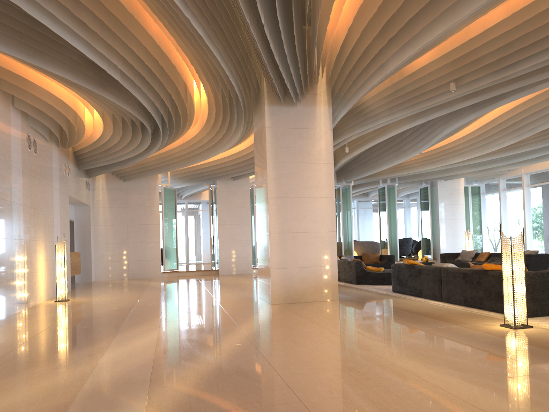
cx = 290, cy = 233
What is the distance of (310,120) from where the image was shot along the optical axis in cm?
861

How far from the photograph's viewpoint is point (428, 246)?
2047 cm

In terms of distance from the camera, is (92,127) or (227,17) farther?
(92,127)

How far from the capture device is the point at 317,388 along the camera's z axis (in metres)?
3.42

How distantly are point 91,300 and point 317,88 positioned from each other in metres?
6.42

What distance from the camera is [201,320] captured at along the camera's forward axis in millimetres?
6792

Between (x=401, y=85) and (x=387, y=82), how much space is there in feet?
1.01

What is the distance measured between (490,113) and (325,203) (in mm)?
5759

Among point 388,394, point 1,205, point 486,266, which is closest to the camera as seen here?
point 388,394

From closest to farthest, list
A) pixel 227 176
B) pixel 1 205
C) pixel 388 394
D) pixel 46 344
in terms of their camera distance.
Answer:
pixel 388 394 → pixel 46 344 → pixel 1 205 → pixel 227 176

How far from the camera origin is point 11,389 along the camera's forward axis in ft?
12.0

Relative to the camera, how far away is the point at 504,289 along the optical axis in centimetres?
557

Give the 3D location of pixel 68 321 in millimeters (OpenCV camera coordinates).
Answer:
(-3362, 1322, 7181)

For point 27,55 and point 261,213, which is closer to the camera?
point 27,55

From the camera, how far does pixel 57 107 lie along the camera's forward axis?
9.29m

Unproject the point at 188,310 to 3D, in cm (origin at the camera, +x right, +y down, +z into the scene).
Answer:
(-172, 129, 796)

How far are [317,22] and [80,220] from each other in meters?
12.8

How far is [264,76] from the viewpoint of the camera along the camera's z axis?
8.13m

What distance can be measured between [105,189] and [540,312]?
1498cm

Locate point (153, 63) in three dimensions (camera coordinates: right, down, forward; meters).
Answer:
(-2.11, -2.59, 7.26)

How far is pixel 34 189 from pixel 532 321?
926cm

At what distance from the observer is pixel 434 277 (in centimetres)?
796

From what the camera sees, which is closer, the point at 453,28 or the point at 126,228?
the point at 453,28
